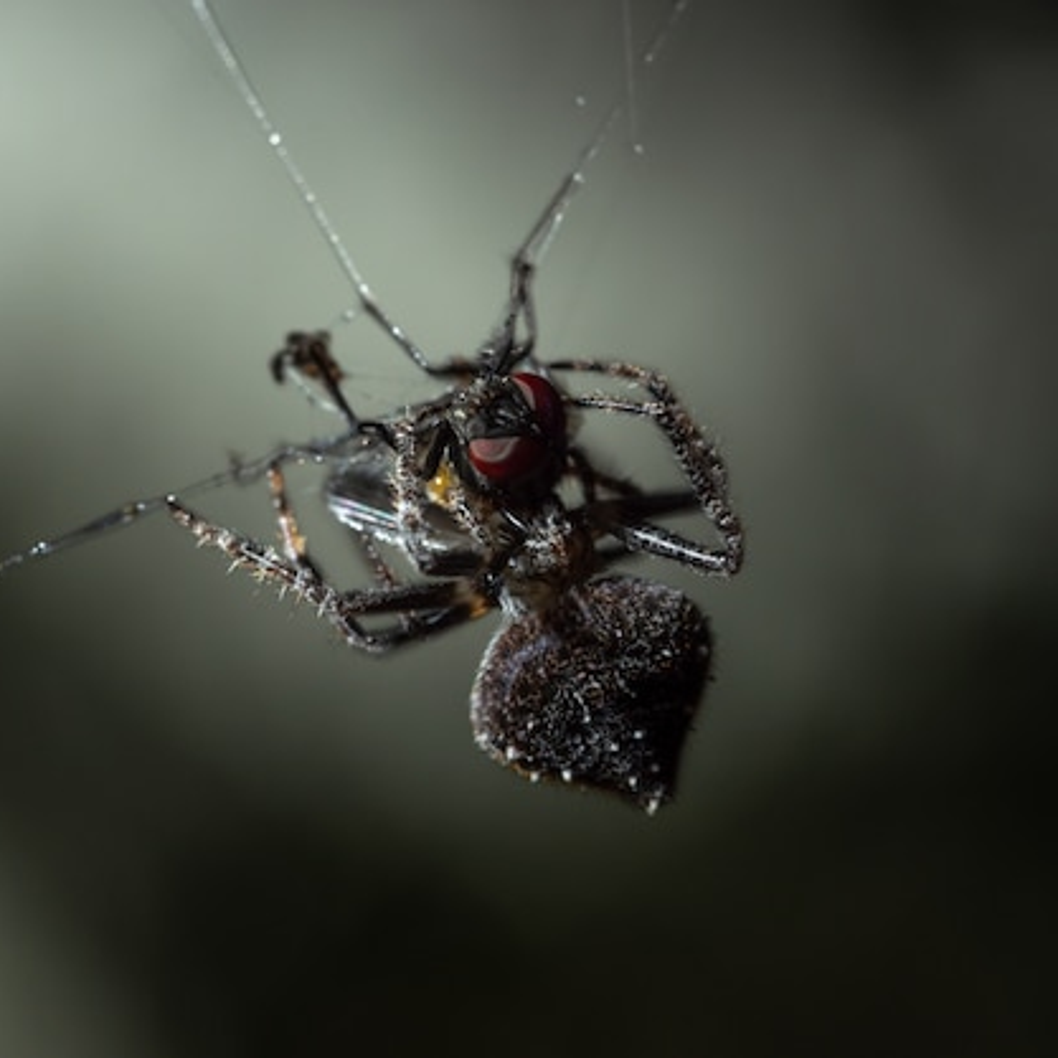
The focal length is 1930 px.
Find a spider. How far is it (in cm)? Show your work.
Location: (516, 549)
Endpoints: (293, 336), (688, 716)
Span in pixels = √((688 − 293)² + (716 − 336)²) = 548 px
True span ≈ 1.5 cm
Distance from the camera = focal length × true span / span in pixels = 1930 × 1.5 / 548 = 5.3 cm
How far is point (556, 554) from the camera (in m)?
0.05
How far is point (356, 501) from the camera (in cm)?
5.5
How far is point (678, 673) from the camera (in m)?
0.05
